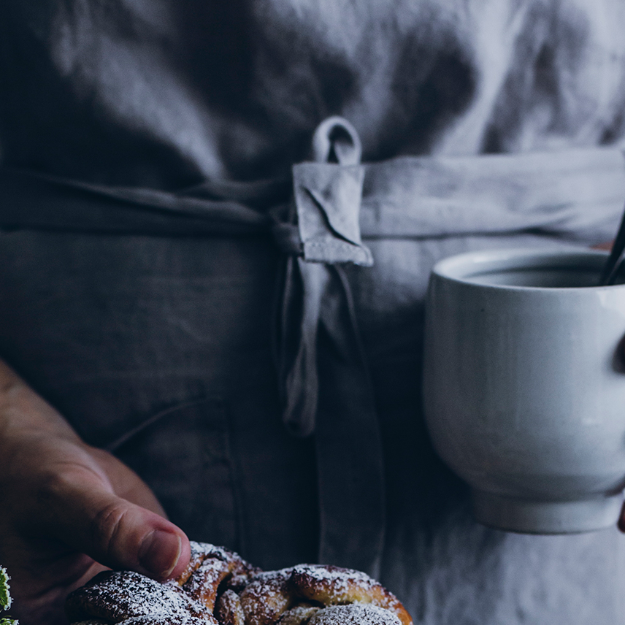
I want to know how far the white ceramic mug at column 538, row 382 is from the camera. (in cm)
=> 59.8 cm
